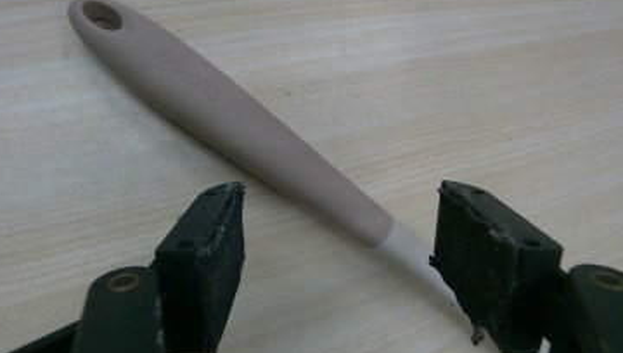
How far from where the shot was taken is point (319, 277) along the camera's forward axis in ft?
0.476

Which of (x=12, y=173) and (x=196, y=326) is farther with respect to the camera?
(x=12, y=173)

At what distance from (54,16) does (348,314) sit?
15.1 centimetres

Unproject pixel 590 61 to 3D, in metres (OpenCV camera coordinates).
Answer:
(0.150, -0.062, 0.201)

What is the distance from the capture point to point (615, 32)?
0.209 m

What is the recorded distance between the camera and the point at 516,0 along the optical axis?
188 mm

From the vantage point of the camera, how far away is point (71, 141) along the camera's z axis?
0.126 metres

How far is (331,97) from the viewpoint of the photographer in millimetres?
155

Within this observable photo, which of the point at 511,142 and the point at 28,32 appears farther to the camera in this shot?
the point at 511,142

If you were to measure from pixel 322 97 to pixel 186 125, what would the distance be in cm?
5.6

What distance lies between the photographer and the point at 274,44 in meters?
0.150

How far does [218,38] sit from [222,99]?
0.033 meters

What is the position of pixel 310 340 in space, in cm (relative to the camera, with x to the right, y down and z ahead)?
(0.0, 6.2, 14.2)

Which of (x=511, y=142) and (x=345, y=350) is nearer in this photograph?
(x=345, y=350)

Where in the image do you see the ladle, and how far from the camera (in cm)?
(231, 118), 12.5 cm

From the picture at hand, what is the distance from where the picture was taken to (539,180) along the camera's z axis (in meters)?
0.182

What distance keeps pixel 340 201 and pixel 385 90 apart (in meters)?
0.058

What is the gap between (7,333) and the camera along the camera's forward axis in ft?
0.374
